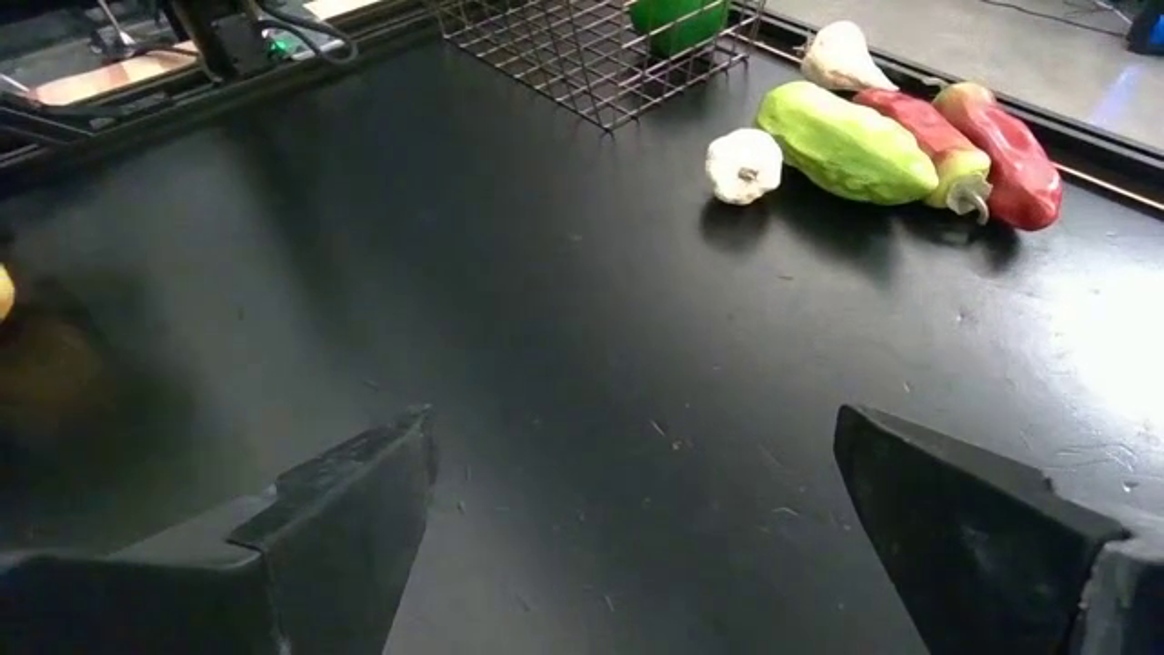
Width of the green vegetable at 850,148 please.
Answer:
51 millimeters
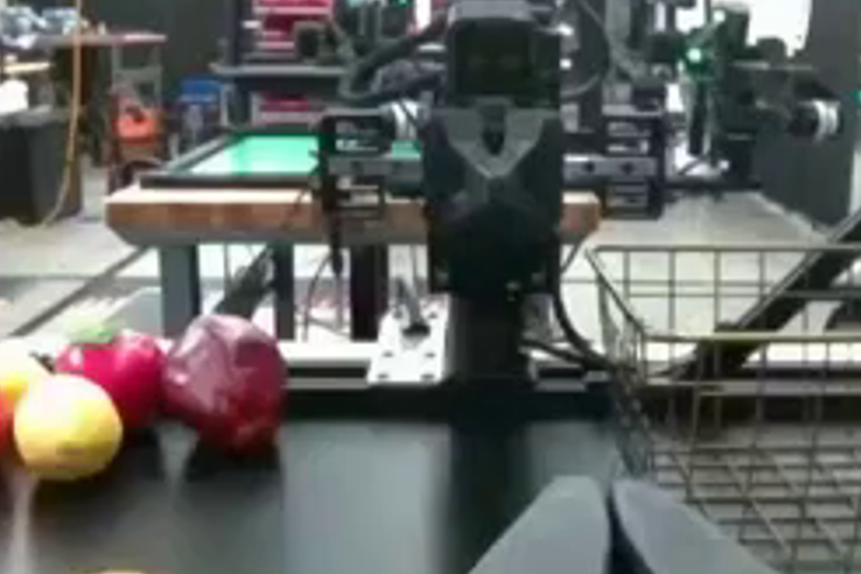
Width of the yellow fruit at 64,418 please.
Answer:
56 millimeters
